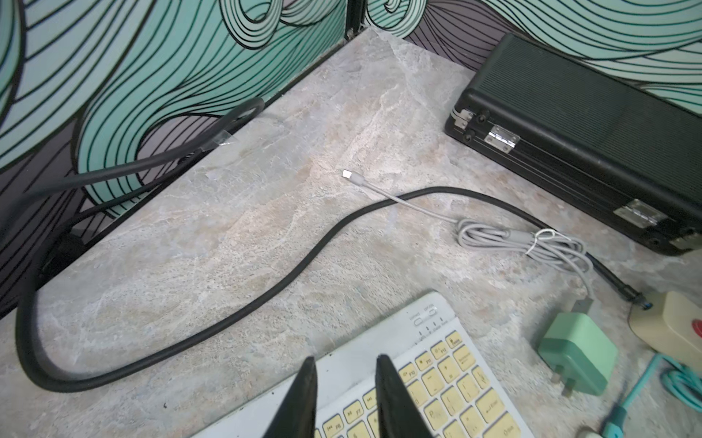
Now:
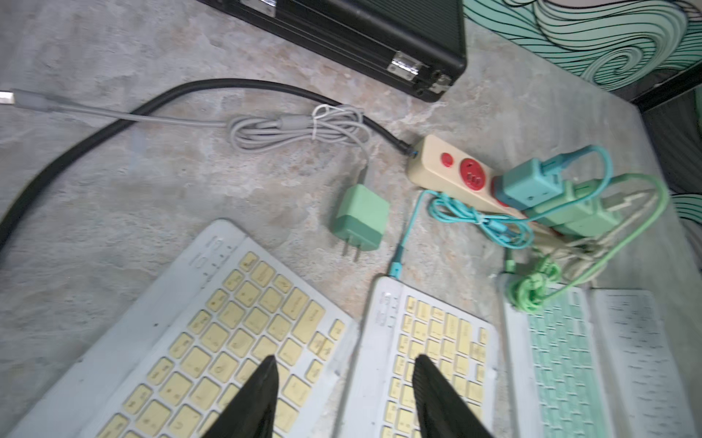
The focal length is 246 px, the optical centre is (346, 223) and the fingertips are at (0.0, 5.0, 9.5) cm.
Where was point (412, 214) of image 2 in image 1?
[638, 376]
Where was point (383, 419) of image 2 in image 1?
out of view
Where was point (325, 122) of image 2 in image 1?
[545, 244]
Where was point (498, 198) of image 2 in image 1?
out of view
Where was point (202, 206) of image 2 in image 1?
[424, 276]
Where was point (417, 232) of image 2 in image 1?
[644, 402]
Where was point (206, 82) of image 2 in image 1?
[447, 188]
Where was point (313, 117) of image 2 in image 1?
[535, 237]
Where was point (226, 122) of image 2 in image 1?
[455, 219]
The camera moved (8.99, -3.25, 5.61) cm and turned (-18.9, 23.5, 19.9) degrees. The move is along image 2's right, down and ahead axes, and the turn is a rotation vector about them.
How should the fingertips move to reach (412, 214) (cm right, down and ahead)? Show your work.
Match in image 1: (638, 376)
Lens distortion: small
Without the rotation = (638, 376) rotated by (18.9, -23.5, -19.9) degrees = (469, 198)
Parallax in x = 469 - 412 = 57 px
Pixels from centre = 469 - 346 = 123 px
Depth = (focal length * move right - pixels from centre * move ahead) / parallax = (246 * 8.99 - 123 * 5.61) / 57 = (2211.54 - 690.03) / 57 = 1521.51 / 57 = 26.7 cm
Right of the camera = (x - centre x) * depth / focal length = (412 - 346) * 26.7 / 246 = 7.2 cm
Down from the camera = (y - centre y) * depth / focal length = (214 - 223) * 26.7 / 246 = -1.0 cm
Offset = (right, down, depth) - fingertips = (7.2, -1.0, 26.7) - (0.0, 5.0, 9.5) = (7.2, -6.0, 17.2) cm
Is that point where the fingertips would close? no
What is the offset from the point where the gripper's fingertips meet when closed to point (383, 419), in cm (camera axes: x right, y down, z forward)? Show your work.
Match in image 1: out of view, so can't triangulate
Estimated depth: about 20.1 cm
Right of the camera: about 3.1 cm
Down from the camera: about 15.0 cm
Offset = (right, down, depth) - fingertips = (3.1, 15.0, 20.1) - (0.0, 5.0, 9.5) = (3.1, 10.0, 10.6) cm
Is that point where the fingertips would close? no
